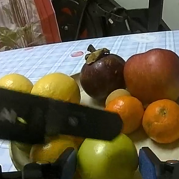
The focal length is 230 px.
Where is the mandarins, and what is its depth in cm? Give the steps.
Position in the image: (164, 120)
Opposite edges: (154, 101), (174, 142)
Span in the image = sqrt((174 - 154)^2 + (142 - 101)^2) = 46 px
Real span: about 3.9 cm
Depth = focal length * real span / span in the image = 230 * 3.9 / 46 = 19.5 cm
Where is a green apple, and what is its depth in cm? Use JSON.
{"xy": [108, 162], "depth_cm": 13.4}
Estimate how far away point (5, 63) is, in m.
0.492
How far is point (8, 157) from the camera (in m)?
0.234
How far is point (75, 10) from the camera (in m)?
1.250
